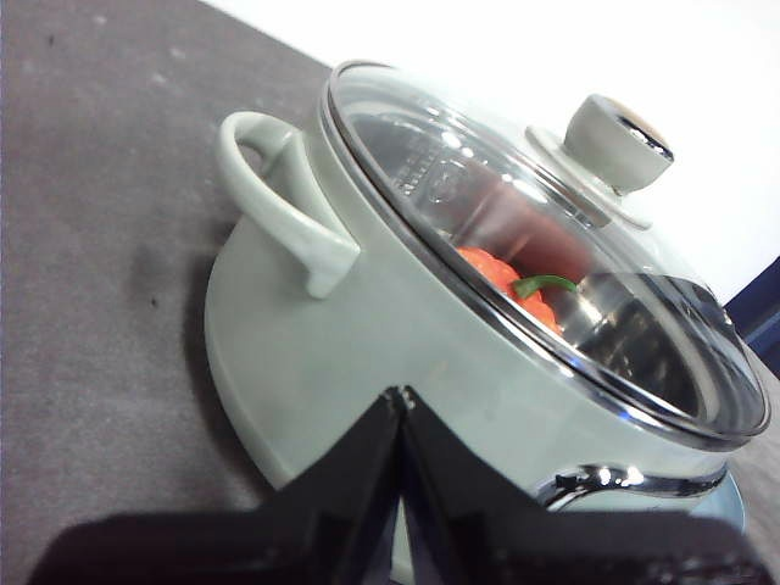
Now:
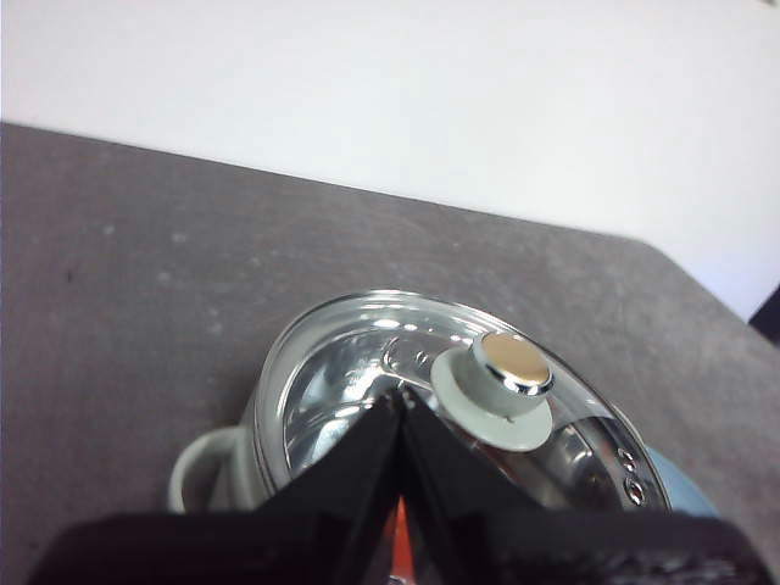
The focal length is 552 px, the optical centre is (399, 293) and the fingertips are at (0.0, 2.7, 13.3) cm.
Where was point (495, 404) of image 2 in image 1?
[613, 157]
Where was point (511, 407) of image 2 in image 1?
[630, 166]
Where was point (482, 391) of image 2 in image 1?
[598, 140]
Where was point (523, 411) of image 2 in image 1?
[638, 182]
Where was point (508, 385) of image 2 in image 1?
[637, 133]
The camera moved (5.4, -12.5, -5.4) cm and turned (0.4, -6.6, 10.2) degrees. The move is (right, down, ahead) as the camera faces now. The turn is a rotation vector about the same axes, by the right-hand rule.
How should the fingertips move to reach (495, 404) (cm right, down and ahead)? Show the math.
Same point in image 1: (613, 157)
Lens distortion: small
Corrected for the turn = (613, 157) rotated by (-0.4, 6.6, -10.2) degrees = (660, 111)
Parallax in y = 111 - 404 = -293 px
Pixels from centre = 111 - 293 = -182 px
Depth = (focal length · move down - pixels from centre · move ahead) / parallax = (552 · (-12.5) - (-182) · (-5.4)) / (-293) = (-6900 - 982.8) / (-293) = -7882.8 / (-293) = 26.9 cm
Right of the camera = (x - centre x) · depth / focal length = (495 - 399) · 26.9 / 552 = 4.7 cm
Down from the camera = (y - centre y) · depth / focal length = (404 - 293) · 26.9 / 552 = 5.4 cm
From the fingertips = (right, down, depth) - fingertips = (4.7, 5.4, 26.9) - (0.0, 2.7, 13.3) = (4.7, 2.7, 13.6) cm
Between the fingers? no
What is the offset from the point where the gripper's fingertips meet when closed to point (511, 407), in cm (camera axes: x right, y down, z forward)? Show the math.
Same point in image 1: (630, 166)
Lens distortion: small
Corrected for the turn = (630, 166) rotated by (-0.4, 6.6, -10.2) degrees = (680, 116)
Parallax in y = 116 - 407 = -291 px
Pixels from centre = 116 - 293 = -177 px
Depth = (focal length · move down - pixels from centre · move ahead) / parallax = (552 · (-12.5) - (-177) · (-5.4)) / (-291) = (-6900 - 955.8) / (-291) = -7855.8 / (-291) = 27.0 cm
Right of the camera = (x - centre x) · depth / focal length = (511 - 399) · 27.0 / 552 = 5.5 cm
Down from the camera = (y - centre y) · depth / focal length = (407 - 293) · 27.0 / 552 = 5.6 cm
From the fingertips = (right, down, depth) - fingertips = (5.5, 5.6, 27.0) - (0.0, 2.7, 13.3) = (5.5, 2.9, 13.7) cm
Between the fingers? no
